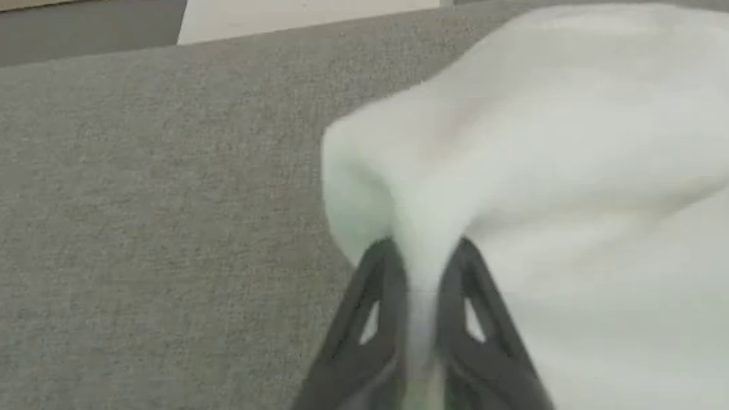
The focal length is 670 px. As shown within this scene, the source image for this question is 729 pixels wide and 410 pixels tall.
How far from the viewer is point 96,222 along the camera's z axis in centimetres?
19.2

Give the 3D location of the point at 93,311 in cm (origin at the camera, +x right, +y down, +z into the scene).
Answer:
(-7.0, 2.8, 17.4)

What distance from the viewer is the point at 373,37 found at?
0.723 feet

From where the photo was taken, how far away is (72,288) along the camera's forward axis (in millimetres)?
179

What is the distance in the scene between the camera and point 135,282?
17.6cm

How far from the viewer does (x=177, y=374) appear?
0.158 metres

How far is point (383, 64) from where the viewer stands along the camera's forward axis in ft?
0.684

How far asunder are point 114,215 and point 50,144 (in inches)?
1.77

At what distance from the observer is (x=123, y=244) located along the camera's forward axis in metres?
0.184

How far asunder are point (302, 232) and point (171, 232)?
0.038 meters

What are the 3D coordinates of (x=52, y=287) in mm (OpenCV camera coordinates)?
(-84, 22, 181)

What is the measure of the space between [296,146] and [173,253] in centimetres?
4.6

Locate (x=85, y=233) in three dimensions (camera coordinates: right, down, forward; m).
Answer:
(-0.078, 0.008, 0.190)

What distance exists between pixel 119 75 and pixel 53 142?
0.111ft

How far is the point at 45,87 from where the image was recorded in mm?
238

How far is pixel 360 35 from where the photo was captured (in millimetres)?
222
